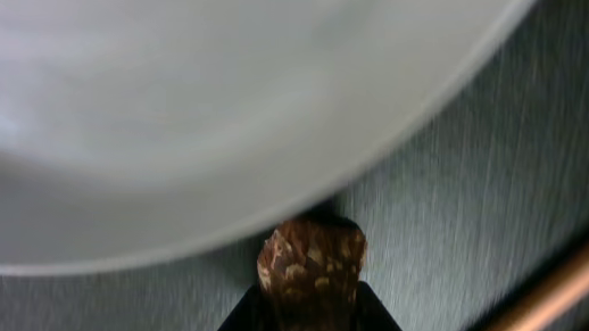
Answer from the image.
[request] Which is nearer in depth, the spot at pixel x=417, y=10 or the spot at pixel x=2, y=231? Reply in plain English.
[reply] That's the spot at pixel x=417, y=10.
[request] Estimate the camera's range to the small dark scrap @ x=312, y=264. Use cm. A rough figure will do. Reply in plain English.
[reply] Around 8cm.
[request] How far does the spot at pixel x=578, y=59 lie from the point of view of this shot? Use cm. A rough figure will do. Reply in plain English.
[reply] Roughly 8cm from the viewpoint.
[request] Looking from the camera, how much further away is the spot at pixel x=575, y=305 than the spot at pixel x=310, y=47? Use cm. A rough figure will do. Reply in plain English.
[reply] Roughly 2cm farther from the camera.
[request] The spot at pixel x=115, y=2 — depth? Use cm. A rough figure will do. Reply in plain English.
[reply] 7cm.
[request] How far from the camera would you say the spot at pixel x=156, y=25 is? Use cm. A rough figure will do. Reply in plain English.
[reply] Depth: 8cm.
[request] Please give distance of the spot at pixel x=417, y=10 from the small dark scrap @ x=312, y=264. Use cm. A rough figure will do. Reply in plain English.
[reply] It's about 6cm.
